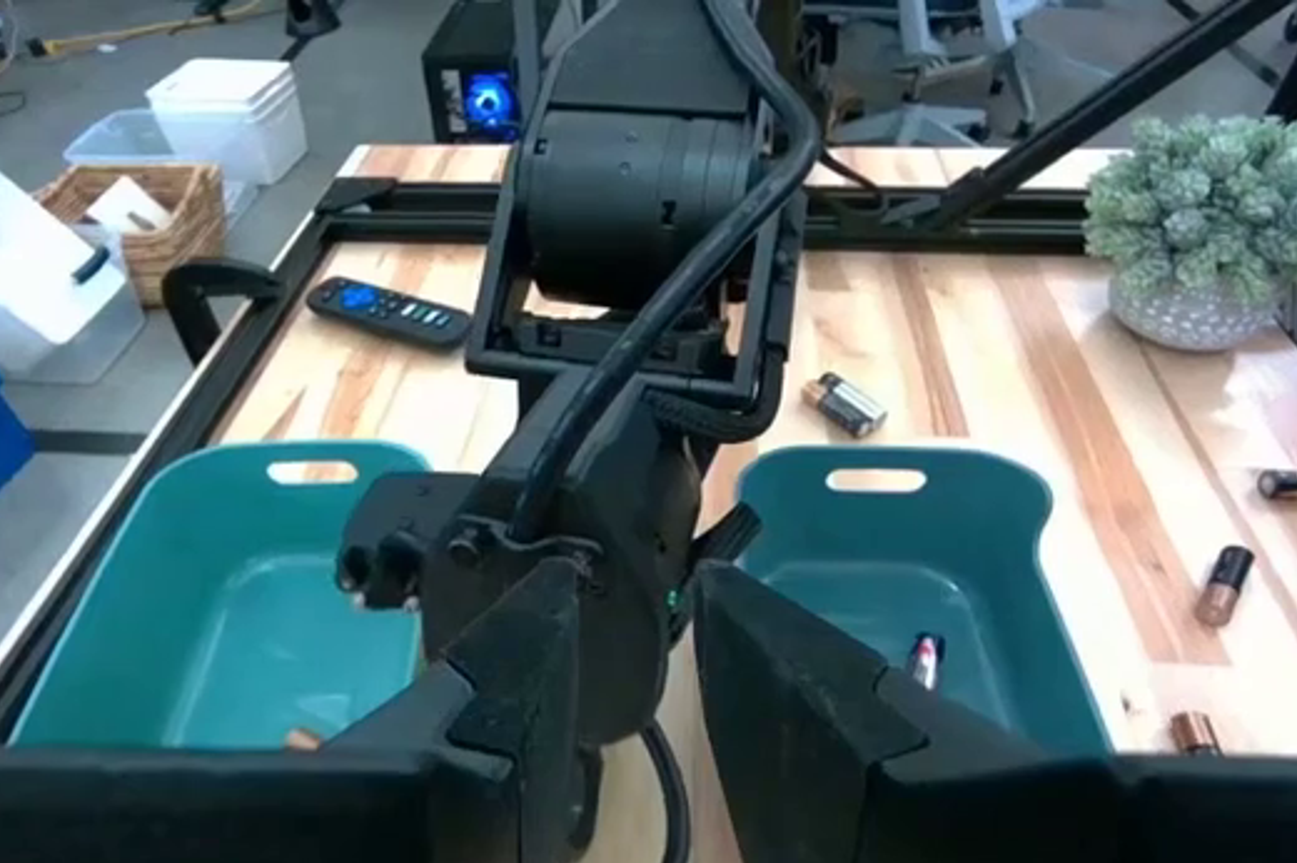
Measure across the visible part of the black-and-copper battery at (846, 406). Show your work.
True size: about 4.9 cm
Edge pixels: (816, 382), (874, 428)
Size in pixels = sqrt((874 - 816)^2 + (428 - 382)^2) = 74 px
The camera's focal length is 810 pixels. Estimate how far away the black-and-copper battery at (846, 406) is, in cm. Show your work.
Depth = focal length * true size / size in pixels = 810 * 4.9 / 74 = 53.6 cm
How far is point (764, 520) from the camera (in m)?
0.41
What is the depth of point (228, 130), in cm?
246.5
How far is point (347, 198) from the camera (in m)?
0.73
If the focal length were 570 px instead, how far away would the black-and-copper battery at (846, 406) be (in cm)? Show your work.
Depth = focal length * true size / size in pixels = 570 * 4.9 / 74 = 37.7 cm
